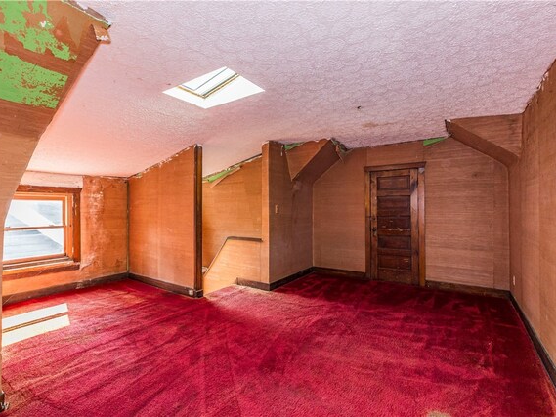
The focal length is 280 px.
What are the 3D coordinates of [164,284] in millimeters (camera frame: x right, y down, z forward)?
(-1786, 1198, 4305)

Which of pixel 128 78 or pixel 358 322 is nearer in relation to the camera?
pixel 128 78

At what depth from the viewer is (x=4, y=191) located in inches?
65.7

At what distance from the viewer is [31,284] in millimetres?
3860

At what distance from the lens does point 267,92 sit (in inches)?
98.7

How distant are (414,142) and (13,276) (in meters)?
6.29

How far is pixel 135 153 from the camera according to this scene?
3797 millimetres

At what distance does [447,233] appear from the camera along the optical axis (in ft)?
14.5

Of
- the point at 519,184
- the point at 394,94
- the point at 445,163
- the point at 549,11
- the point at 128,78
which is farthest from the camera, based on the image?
the point at 445,163

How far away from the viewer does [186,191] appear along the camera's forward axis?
399 cm

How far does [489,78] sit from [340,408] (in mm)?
2765

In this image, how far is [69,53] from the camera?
154cm

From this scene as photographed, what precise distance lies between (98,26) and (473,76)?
2.71 m

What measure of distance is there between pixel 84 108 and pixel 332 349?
311cm

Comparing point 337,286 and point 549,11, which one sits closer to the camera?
point 549,11

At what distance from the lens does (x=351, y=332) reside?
288 cm

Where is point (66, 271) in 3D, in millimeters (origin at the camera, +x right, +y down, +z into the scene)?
(-3310, 996, 4235)

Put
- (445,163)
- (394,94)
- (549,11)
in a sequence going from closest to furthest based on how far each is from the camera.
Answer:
(549,11), (394,94), (445,163)

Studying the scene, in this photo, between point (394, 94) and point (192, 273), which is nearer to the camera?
point (394, 94)

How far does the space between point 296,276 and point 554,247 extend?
3.48 meters

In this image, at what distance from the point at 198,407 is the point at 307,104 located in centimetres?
269

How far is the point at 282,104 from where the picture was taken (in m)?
2.83

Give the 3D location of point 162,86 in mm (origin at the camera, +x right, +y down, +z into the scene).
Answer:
(-935, -987, 2216)
